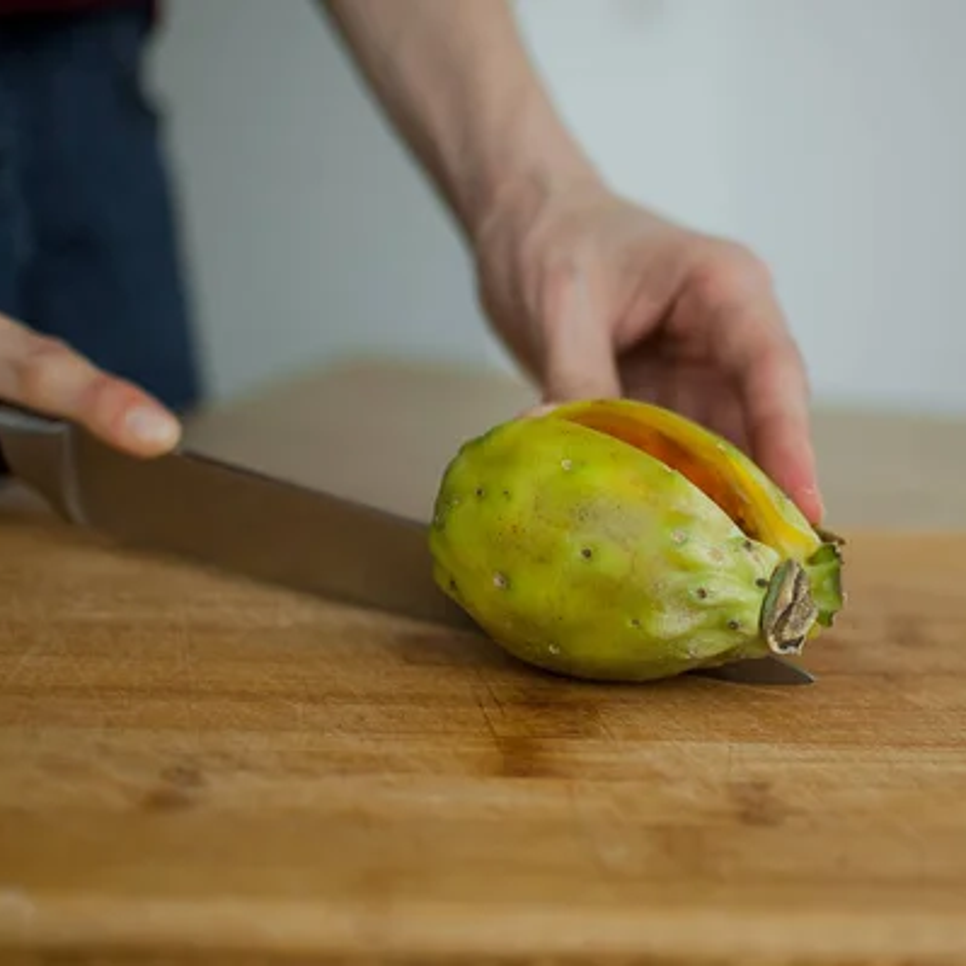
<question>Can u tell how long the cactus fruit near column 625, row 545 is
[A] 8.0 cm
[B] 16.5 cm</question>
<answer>[A] 8.0 cm</answer>
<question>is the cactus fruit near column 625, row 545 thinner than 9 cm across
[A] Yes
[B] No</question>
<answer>[A] Yes</answer>
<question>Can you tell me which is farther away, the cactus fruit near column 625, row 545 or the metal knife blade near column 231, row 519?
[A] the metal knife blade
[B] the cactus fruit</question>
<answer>[A] the metal knife blade</answer>
